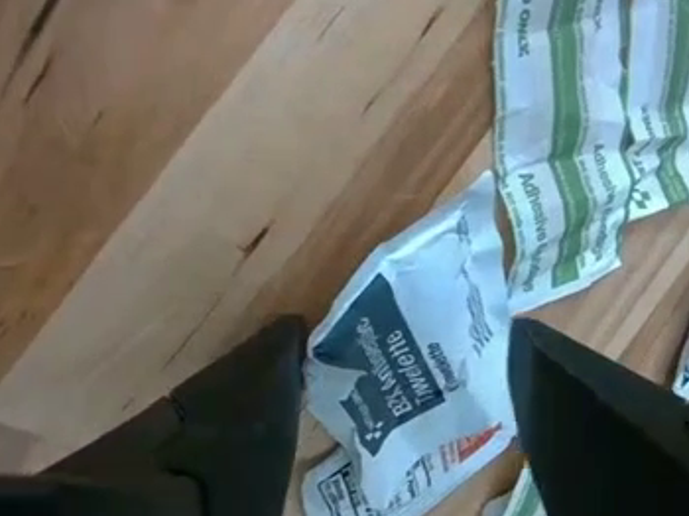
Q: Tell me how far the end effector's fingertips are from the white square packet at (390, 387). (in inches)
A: 0.3
